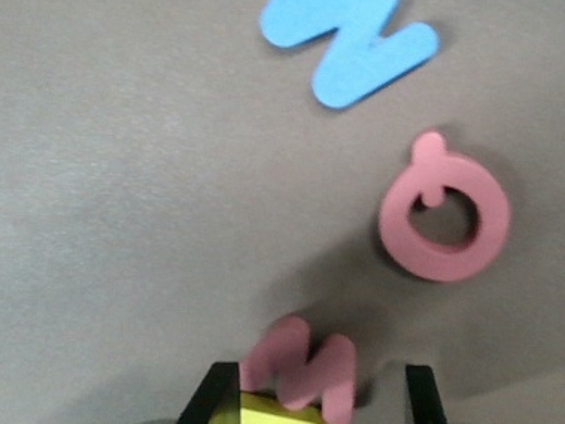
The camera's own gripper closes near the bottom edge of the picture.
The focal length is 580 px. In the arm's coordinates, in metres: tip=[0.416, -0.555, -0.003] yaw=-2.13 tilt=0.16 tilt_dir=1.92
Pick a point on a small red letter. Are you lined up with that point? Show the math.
Small red letter: pixel (301, 369)
Where the gripper would land: (320, 411)
Offset right in the picture ≈ -0.005 m
Offset up in the picture ≈ 0.015 m
Picture right, in the arm's axes = (cos(yaw), sin(yaw)) = (cos(-2.13), sin(-2.13)) = (-0.531, -0.848)
Picture up, in the arm's axes = (-sin(yaw), cos(yaw)) = (0.848, -0.531)
Move = offset right × picture right + offset up × picture up = -0.005 × (-0.531, -0.848) + 0.015 × (0.848, -0.531) = (0.015, -0.004) m
Goal = tip + move = (0.416, -0.555) + (0.015, -0.004) = (0.431, -0.559) m
Length of the move = √(0.015² + (-0.004)²) = 0.016 m
Lined up (within 0.02 m)? 0.016 < 0.02, so yes
